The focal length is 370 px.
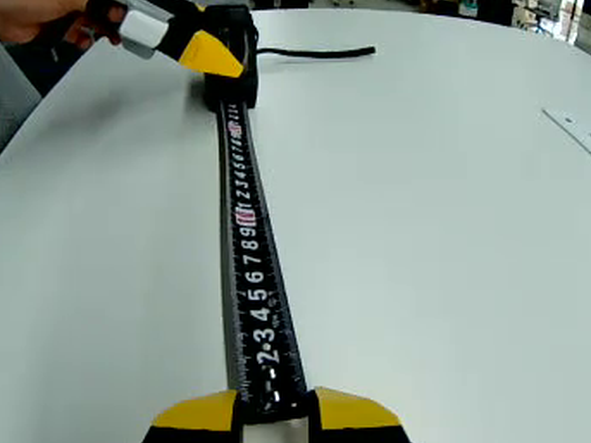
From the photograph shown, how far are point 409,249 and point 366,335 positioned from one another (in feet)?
0.19

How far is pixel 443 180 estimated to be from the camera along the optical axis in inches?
9.10

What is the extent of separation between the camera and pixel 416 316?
158 mm

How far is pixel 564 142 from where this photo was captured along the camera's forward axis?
11.21 inches

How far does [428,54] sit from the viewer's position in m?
0.43

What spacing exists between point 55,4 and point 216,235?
201 millimetres

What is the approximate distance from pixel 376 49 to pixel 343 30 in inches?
3.97

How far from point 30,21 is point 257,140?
199 mm

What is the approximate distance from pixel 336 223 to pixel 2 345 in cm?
19.5

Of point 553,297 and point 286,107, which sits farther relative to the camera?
point 286,107

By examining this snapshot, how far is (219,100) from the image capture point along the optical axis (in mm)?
285

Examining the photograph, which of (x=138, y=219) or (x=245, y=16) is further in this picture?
(x=245, y=16)

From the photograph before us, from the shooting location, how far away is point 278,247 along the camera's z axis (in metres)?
0.19

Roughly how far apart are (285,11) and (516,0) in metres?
5.38

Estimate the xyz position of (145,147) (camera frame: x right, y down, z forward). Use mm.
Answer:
(-114, -57, 257)

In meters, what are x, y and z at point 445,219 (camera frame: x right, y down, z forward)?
(0.089, -0.001, 0.204)

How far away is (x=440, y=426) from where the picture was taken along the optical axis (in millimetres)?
120

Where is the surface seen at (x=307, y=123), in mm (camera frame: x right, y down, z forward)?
(10, -77, 280)

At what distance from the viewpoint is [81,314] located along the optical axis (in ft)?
0.50

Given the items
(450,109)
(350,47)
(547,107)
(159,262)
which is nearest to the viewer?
(159,262)

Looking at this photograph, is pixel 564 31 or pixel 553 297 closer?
pixel 553 297

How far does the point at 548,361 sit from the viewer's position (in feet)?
0.45

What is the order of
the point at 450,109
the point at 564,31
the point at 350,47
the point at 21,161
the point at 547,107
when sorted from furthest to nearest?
the point at 564,31 > the point at 350,47 > the point at 547,107 > the point at 450,109 > the point at 21,161
